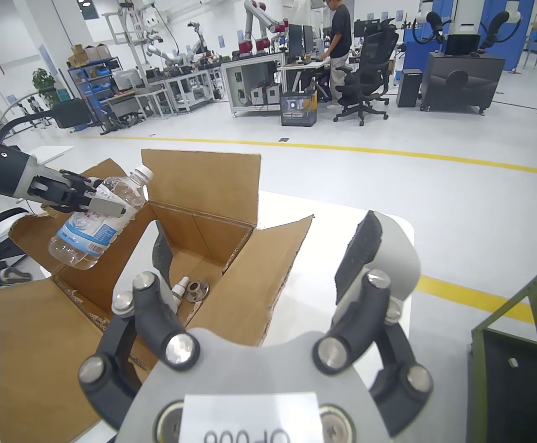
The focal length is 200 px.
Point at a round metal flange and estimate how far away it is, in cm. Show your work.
Location: (198, 290)
Edges: (197, 280), (197, 301)
Apparent size = 301 − 280 = 21 px
True size ≈ 4.4 cm
Depth = focal length × true size ÷ apparent size = 200 × 4.4 ÷ 21 = 41.9 cm
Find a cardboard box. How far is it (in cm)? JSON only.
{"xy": [202, 196], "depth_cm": 38.9}
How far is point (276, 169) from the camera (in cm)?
200.2
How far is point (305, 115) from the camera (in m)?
2.64
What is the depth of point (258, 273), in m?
0.24
